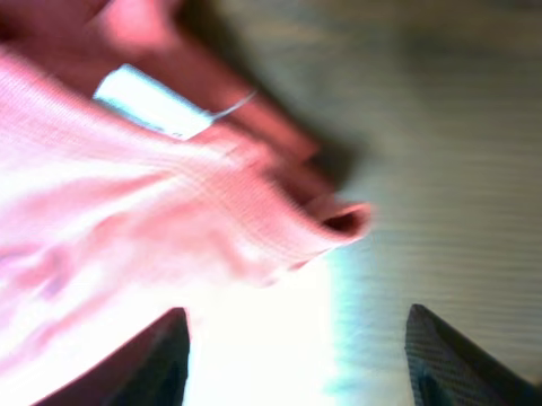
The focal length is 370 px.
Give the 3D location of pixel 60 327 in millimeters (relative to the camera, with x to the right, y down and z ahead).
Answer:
(-113, 67, 204)

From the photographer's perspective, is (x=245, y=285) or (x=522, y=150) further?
(x=245, y=285)

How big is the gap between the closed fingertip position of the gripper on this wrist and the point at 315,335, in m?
0.113

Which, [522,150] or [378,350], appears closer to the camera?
[522,150]

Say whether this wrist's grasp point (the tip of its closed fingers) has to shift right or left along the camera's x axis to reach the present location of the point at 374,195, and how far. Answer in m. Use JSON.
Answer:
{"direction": "right", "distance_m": 0.042}

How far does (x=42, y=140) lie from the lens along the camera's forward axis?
158 millimetres

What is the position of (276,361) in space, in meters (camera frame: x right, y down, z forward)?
(0.003, 0.090, 0.209)

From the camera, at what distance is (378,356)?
0.200 m

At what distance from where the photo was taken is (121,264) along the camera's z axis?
0.184m

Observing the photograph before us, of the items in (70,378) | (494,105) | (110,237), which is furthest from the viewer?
(70,378)

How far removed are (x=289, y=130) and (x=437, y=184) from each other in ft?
0.234

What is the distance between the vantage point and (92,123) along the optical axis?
151 mm

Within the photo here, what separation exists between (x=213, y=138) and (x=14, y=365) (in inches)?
7.55

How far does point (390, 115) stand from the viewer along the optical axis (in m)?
0.154

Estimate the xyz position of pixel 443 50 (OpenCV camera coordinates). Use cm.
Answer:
(7.0, -6.2, 14.2)

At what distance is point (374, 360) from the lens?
201 millimetres

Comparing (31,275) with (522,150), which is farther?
(31,275)

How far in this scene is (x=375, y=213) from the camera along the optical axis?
171 millimetres

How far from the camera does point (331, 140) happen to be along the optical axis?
16.1 cm

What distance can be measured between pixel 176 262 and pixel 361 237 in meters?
0.090

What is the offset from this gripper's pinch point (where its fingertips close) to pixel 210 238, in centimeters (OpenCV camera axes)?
(-3.4, -1.8, 7.8)

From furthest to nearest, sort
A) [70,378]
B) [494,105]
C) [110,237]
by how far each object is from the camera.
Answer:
[70,378], [110,237], [494,105]

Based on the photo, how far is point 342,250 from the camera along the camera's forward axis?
0.179 m

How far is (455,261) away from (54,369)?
0.231 meters

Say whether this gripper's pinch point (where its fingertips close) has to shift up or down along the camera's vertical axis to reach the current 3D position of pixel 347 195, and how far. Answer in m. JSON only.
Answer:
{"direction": "up", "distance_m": 0.038}

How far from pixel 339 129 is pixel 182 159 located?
0.224 ft

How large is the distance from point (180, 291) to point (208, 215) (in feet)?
0.152
